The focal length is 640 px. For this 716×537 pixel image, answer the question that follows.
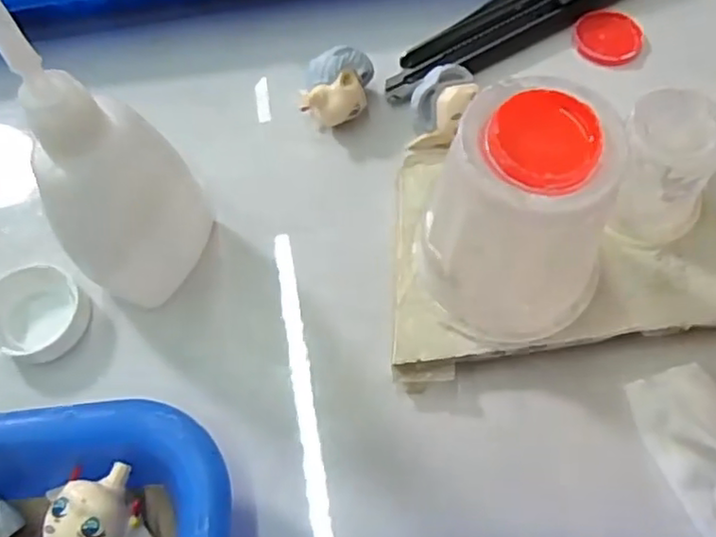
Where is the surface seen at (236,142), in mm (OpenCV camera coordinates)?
(-45, -47, 238)

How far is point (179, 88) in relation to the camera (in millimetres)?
253

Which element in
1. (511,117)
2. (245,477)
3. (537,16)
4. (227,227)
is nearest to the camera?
(511,117)

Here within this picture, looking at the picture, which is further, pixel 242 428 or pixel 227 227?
pixel 227 227

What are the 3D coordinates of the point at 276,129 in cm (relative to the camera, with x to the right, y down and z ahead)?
(-3.1, -5.2, 24.0)

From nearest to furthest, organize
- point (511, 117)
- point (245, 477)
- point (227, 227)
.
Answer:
point (511, 117), point (245, 477), point (227, 227)

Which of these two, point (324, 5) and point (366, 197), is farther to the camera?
point (324, 5)

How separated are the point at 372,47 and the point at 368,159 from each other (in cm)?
5.4

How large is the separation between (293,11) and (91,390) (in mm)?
171

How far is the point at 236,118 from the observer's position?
24.4 centimetres

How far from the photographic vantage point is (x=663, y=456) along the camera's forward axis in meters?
0.18

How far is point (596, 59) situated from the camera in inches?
9.72

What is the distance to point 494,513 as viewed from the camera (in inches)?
6.91

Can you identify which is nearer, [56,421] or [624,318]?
[56,421]

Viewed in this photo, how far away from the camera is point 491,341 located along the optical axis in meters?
0.19

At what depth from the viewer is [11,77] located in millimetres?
257

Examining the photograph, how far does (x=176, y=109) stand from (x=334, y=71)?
0.218 ft

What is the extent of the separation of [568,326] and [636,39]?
131 mm

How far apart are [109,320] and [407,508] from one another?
11.0 cm

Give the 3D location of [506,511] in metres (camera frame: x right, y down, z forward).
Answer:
(0.041, 0.067, 0.176)

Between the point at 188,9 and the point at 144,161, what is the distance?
0.13 m

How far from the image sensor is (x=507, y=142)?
0.15 metres

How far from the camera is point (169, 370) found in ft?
0.66
